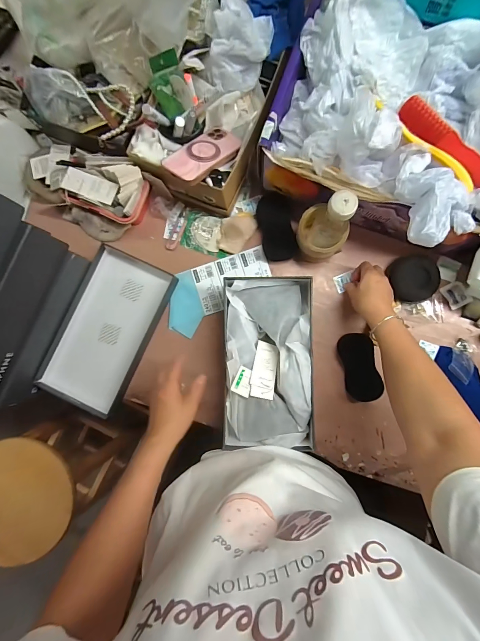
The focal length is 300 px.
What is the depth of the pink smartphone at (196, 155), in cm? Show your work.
Edge pixels: (172, 175), (234, 135)
Physical size across the view: about 12.7 cm
Apparent size = sqrt((234 - 172)^2 + (175 - 135)^2) = 74 px
Distance from the camera = focal length * physical size / apparent size = 300 * 12.7 / 74 = 51.5 cm
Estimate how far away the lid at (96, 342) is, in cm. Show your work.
Edge pixels: (141, 261), (71, 403)
Physical size across the view: about 31.7 cm
Apparent size = sqrt((141 - 71)^2 + (403 - 261)^2) = 158 px
Distance from the camera = focal length * physical size / apparent size = 300 * 31.7 / 158 = 60.2 cm
